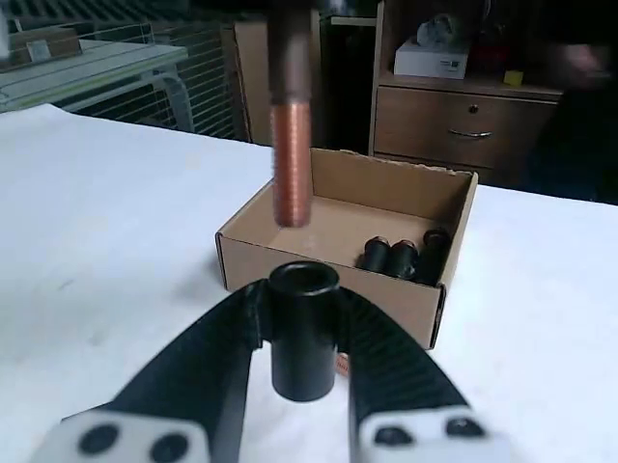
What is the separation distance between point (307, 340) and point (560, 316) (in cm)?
23.9

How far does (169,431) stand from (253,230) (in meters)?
0.264

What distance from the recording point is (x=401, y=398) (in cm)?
8.6

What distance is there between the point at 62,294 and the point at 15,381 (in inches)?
2.95

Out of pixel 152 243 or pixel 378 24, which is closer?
pixel 152 243

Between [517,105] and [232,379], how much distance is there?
107.9 cm

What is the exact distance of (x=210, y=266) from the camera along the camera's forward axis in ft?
1.114

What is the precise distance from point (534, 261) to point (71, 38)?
98.3cm

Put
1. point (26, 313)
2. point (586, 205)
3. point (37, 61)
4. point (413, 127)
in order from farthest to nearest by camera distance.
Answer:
point (413, 127) > point (37, 61) > point (586, 205) > point (26, 313)

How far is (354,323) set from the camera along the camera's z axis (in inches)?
4.55

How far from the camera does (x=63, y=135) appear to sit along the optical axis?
22.37 inches

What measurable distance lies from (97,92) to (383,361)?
37.21 inches

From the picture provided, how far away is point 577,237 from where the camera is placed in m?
0.371

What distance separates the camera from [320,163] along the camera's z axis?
0.410m

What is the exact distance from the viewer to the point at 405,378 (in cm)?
9.3

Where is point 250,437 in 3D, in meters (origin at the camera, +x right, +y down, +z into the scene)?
(-0.035, 0.105, 0.224)

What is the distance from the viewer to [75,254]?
353 millimetres

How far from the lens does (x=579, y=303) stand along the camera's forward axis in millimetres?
305

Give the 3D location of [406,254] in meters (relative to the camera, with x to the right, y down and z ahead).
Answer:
(0.064, 0.017, 0.322)

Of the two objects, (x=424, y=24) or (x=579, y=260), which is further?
(x=424, y=24)

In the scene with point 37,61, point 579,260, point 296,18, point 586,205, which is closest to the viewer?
point 296,18

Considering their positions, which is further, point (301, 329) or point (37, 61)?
point (37, 61)

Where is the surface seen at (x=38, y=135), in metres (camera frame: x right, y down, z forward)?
(-0.366, -0.126, 0.568)
